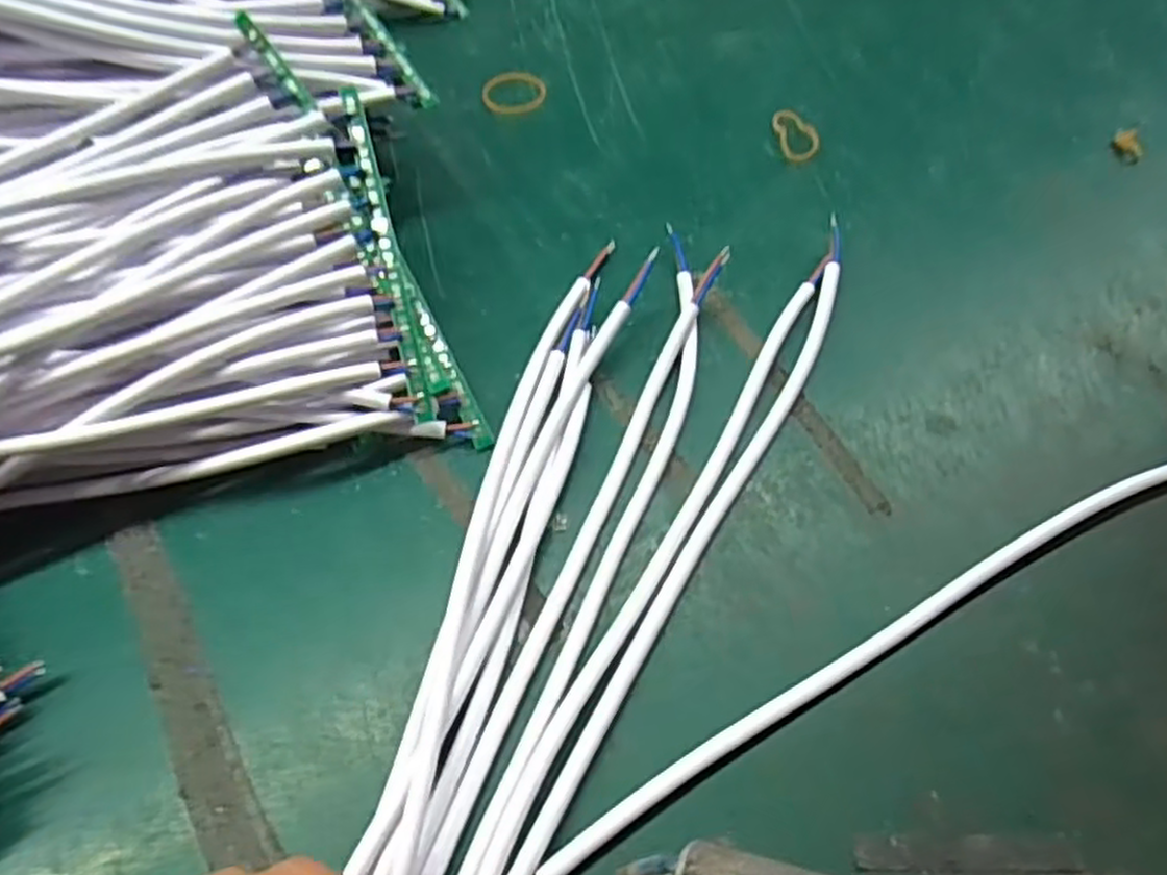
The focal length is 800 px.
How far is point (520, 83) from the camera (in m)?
0.423
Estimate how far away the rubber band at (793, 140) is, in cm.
40.5
